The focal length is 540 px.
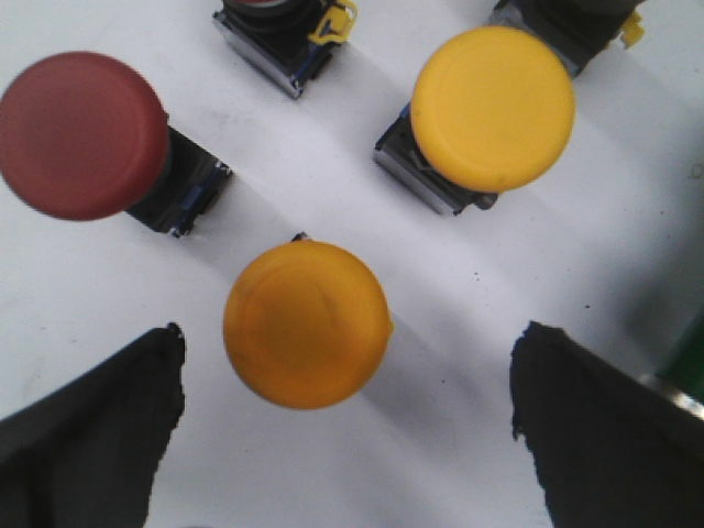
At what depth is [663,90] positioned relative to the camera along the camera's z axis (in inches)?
8.02

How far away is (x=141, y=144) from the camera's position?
121 mm

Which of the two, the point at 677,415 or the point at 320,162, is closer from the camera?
the point at 677,415

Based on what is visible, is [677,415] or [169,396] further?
[169,396]

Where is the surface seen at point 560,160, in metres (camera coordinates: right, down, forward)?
(0.077, -0.030, 0.201)

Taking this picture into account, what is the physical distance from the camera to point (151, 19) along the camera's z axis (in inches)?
7.73

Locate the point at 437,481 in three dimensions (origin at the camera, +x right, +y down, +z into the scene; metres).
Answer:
(0.030, 0.087, 0.195)

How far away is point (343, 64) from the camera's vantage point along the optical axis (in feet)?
0.652

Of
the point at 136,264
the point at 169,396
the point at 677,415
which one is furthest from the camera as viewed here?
the point at 136,264

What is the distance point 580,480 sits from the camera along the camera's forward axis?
0.088 meters

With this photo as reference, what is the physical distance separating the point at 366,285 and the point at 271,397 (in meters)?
0.033

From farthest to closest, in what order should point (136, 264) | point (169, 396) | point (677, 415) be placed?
point (136, 264), point (169, 396), point (677, 415)

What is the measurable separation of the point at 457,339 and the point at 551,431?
97 millimetres

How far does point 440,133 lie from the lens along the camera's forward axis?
0.406 feet

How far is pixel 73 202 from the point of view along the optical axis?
12.0 centimetres

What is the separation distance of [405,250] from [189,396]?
93 millimetres

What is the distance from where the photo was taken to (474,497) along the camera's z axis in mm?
195

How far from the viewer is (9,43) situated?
0.637ft

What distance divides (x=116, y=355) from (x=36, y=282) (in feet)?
0.398

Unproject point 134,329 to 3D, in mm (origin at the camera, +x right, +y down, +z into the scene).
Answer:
(-77, 32, 192)

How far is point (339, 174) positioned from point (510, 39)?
86 mm

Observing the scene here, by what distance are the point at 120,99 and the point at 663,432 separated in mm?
119

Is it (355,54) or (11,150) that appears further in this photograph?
(355,54)
